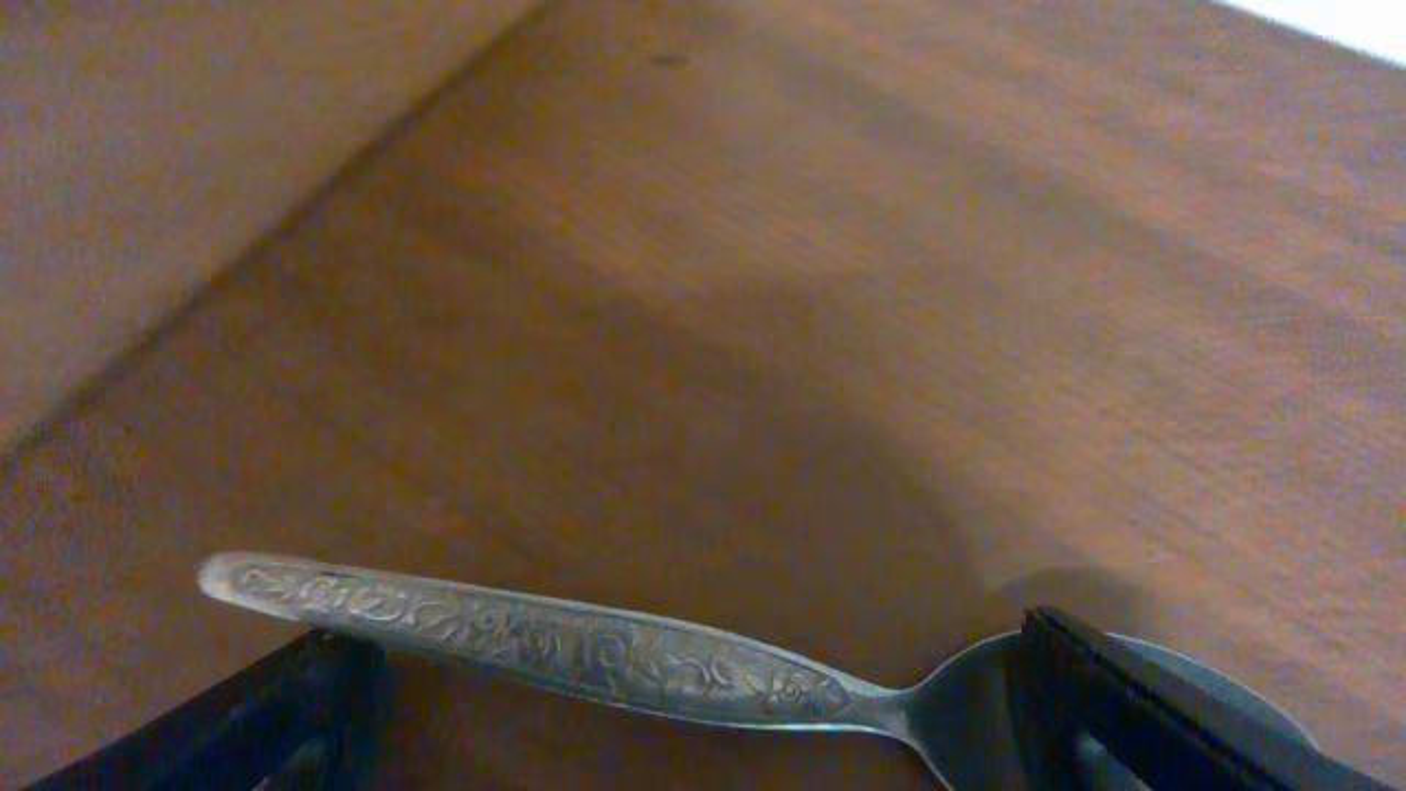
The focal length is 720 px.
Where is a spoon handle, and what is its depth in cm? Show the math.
Pixel: (631, 660)
Edges: (200, 574), (870, 708)
Apparent size = sqrt((870 - 200)^2 + (708 - 574)^2) = 683 px
True size: about 10.0 cm
Depth = focal length * true size / apparent size = 720 * 10.0 / 683 = 10.5 cm
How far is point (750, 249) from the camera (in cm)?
13.6
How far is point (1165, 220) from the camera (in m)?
0.140
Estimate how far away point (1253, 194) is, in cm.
14.3
